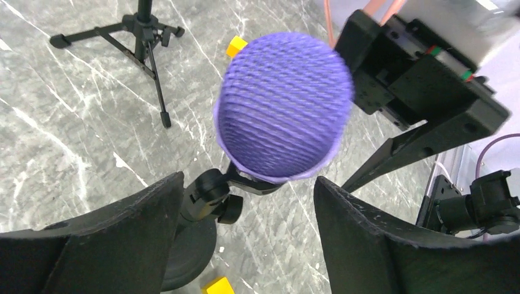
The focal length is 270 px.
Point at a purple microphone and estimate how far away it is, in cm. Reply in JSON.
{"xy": [284, 105], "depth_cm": 8.0}
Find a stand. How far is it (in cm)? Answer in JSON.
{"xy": [141, 24], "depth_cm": 30.4}
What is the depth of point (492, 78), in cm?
58.6
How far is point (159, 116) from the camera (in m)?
0.363
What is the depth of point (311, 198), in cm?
41.5
